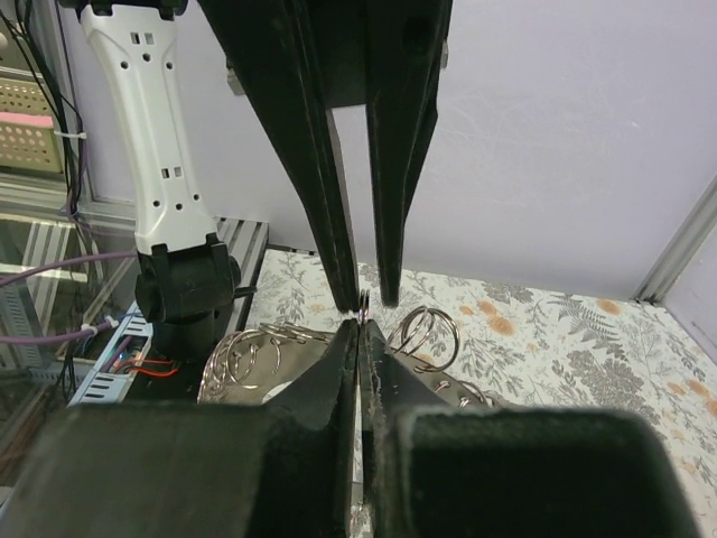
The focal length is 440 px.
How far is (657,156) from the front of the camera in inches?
26.90

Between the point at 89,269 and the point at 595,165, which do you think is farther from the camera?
the point at 595,165

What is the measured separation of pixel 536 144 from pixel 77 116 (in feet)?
2.228

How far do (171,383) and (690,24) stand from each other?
2.573 ft

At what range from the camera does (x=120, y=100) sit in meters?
0.346

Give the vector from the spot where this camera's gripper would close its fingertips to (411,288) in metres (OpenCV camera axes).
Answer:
(0.076, 0.004, 0.526)

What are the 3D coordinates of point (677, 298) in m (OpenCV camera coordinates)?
(0.571, 0.045, 0.786)

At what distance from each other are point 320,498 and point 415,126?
0.091 metres

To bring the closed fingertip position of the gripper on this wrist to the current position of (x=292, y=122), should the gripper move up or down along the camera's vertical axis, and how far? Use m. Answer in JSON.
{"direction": "up", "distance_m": 0.057}

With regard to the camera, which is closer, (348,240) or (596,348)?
(348,240)

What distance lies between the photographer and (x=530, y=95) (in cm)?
63.0

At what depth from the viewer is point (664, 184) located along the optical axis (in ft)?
2.329

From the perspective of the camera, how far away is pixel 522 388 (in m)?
0.547

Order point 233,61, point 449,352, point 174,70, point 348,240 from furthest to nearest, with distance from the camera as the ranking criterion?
point 449,352 > point 174,70 > point 348,240 > point 233,61

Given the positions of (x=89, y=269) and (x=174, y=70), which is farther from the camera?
(x=89, y=269)

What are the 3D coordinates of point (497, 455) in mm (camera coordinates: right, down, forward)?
(10, 13, 32)

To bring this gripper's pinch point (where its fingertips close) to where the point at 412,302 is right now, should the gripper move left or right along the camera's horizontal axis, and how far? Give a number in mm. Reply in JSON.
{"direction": "right", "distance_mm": 75}

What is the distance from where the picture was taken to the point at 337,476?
0.179 ft

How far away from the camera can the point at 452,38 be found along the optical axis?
1.928ft

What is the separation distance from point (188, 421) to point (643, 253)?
0.921 metres

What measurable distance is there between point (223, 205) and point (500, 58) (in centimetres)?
47.8

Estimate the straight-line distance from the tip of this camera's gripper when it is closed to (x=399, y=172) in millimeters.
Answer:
56

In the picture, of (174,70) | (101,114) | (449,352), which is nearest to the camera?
(174,70)

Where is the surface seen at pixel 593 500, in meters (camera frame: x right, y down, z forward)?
(0.016, 0.016, 0.030)

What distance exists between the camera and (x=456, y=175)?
0.700m

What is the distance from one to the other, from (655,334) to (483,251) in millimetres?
304

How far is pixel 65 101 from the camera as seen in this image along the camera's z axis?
60.7 centimetres
